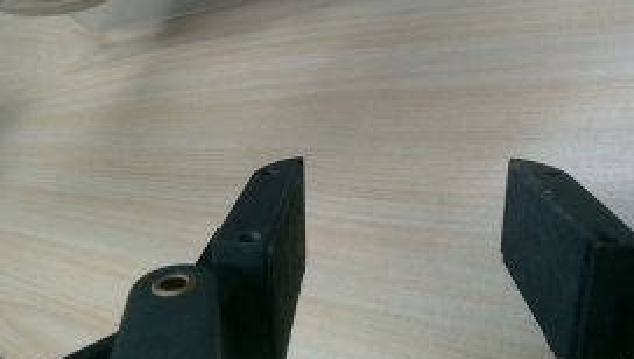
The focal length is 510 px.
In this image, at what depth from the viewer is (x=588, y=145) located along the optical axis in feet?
0.46

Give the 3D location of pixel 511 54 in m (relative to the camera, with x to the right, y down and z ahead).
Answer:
(0.067, -0.043, 0.168)

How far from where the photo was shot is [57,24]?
1.372ft

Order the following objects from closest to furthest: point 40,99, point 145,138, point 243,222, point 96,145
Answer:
point 243,222
point 145,138
point 96,145
point 40,99

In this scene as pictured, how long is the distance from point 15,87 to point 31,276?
0.20 metres

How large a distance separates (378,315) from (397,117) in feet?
0.23

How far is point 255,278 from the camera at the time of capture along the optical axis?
0.240 ft

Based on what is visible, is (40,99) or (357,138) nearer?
(357,138)

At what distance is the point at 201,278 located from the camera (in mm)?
71

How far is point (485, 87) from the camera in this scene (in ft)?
0.55

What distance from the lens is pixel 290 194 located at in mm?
90

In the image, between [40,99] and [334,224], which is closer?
[334,224]

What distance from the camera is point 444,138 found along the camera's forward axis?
170mm

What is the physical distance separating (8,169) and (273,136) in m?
0.23

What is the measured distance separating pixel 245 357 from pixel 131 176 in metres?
0.21

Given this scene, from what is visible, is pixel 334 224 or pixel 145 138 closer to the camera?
pixel 334 224

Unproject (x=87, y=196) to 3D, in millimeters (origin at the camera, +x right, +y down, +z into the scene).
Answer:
(-122, 9, 282)

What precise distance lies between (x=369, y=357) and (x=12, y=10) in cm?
25.4

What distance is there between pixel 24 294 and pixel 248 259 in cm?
25.3

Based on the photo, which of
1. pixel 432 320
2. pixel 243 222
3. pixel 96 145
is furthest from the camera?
pixel 96 145

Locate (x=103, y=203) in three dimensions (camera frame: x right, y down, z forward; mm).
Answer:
(-108, 12, 271)

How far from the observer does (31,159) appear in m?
0.34

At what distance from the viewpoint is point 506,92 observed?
16.3 cm
